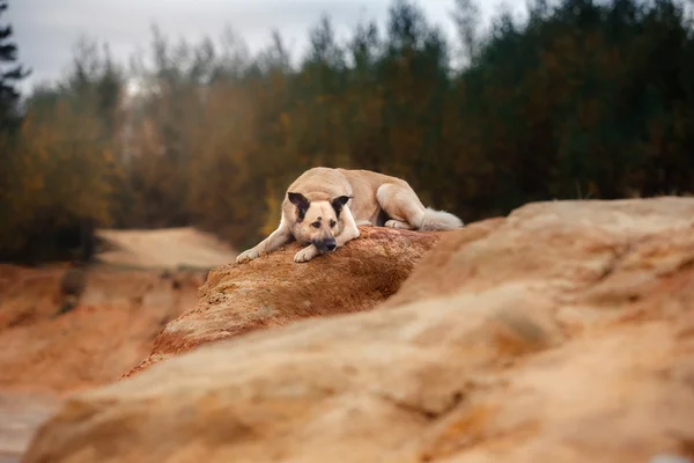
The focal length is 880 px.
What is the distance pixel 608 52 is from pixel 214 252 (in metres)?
16.0

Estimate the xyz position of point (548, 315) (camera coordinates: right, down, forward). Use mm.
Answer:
(804, 334, 3488)

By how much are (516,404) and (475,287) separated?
1098 millimetres

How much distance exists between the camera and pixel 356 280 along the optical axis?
26.8 feet

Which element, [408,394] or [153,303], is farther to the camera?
[153,303]

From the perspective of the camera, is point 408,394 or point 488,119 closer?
point 408,394

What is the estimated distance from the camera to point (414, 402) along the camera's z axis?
3238 mm

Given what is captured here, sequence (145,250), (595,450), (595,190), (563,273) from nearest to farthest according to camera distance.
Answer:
(595,450)
(563,273)
(595,190)
(145,250)

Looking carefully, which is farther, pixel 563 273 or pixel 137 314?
pixel 137 314

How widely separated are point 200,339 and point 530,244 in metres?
3.69

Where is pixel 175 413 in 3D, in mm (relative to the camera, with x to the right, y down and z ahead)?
(-636, 674, 3240)

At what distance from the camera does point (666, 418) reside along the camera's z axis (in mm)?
2639

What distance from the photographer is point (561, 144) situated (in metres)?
21.7

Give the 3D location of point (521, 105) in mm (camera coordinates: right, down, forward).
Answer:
(4693, -3383, 23609)

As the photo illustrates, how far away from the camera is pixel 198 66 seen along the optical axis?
137 ft

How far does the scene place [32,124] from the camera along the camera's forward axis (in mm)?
28578

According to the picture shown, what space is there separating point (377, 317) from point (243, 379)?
72cm

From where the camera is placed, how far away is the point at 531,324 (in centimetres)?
342

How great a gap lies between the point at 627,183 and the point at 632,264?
17398 mm

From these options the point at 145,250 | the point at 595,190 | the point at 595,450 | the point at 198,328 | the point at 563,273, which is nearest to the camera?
the point at 595,450

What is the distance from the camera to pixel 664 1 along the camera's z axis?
2298cm

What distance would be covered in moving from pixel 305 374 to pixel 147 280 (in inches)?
840

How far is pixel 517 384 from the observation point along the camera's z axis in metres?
3.07
